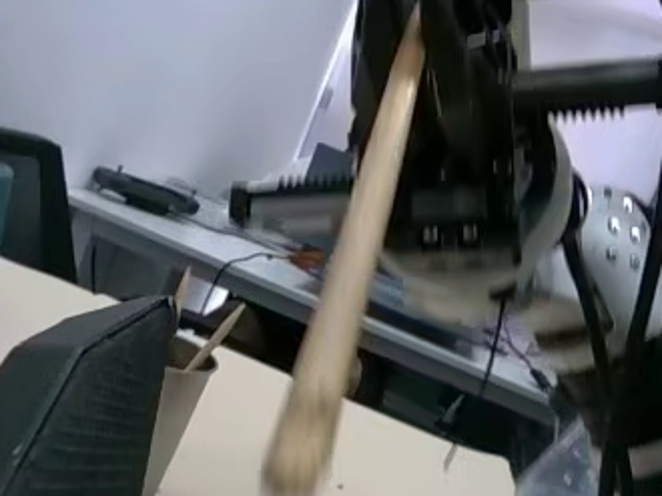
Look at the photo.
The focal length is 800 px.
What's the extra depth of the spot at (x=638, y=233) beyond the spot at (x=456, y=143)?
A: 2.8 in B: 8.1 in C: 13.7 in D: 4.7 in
D
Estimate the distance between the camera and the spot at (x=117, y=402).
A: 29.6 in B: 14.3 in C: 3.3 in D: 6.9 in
C
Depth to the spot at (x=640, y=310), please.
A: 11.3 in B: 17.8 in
A
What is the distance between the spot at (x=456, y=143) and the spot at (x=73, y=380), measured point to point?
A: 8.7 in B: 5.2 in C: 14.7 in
B
